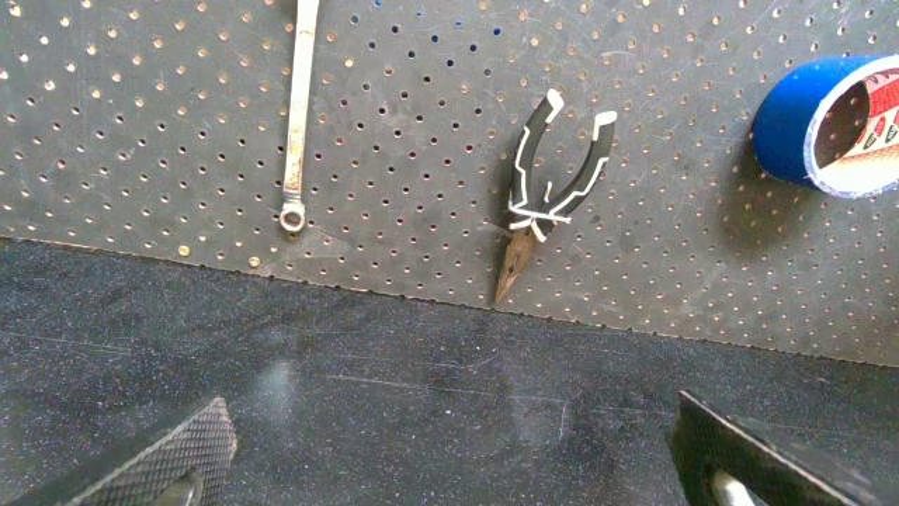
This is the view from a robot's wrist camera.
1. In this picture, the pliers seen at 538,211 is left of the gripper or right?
Right for the pliers seen at 538,211.
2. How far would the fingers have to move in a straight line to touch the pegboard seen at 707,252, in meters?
Roughly 0.360 meters.
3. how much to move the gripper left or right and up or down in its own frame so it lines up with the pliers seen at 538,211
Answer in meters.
The sideways and vertical offset from the gripper's axis to the pliers seen at 538,211 is 0.054 meters right and 0.042 meters down.
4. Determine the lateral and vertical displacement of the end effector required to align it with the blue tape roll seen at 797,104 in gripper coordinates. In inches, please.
The gripper should go 8.8 inches right and 1.1 inches up.
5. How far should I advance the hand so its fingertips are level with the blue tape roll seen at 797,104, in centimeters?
It's 26.2 centimeters.
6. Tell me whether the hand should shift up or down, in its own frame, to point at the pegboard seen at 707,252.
In the end effector's frame, the vertical direction toward the pegboard seen at 707,252 is down.
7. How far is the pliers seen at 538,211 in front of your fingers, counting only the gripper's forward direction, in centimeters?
23.3 centimeters along the approach axis.
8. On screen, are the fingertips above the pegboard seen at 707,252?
No.
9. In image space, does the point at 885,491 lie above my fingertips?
No.
